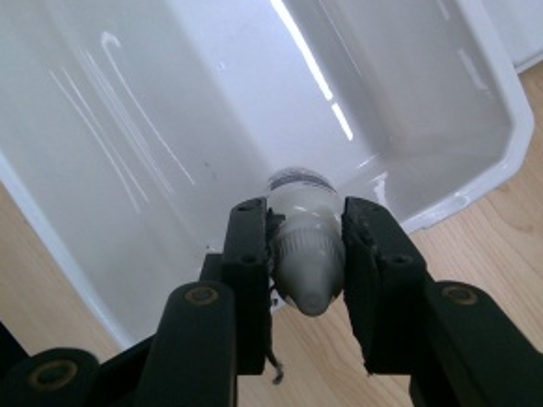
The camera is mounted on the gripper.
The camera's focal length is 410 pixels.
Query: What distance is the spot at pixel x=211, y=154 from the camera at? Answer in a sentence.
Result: The spot at pixel x=211, y=154 sits about 10.7 in away.
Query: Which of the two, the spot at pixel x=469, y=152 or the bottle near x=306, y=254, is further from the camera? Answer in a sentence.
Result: I'd go with the spot at pixel x=469, y=152.
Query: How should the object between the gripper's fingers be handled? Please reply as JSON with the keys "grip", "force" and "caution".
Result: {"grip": "hold it by the sides between both fingers", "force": "gentle but firm", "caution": "avoid squeezing hard or twisting the cap, in case it holds liquid"}
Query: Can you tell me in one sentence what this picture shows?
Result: A black gripper holds a small whitish bottle with a grey cone-shaped cap over the edge of a white plastic tub on a light wood-look surface.
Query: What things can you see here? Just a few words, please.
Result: Black gripper, small capped bottle, white tub, wood-look surface
